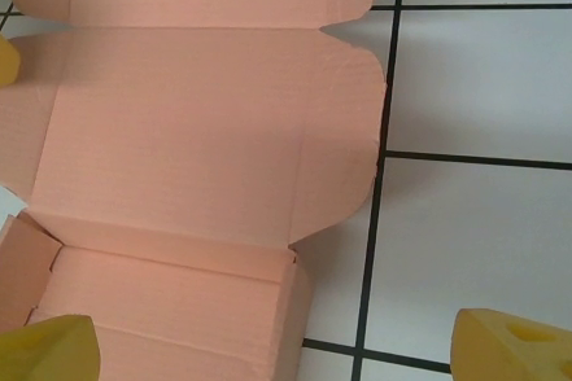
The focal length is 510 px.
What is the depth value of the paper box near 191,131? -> approximately 0.244m
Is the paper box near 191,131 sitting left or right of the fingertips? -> left
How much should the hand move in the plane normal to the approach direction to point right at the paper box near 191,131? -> left: 0.036m, then down: 0.028m
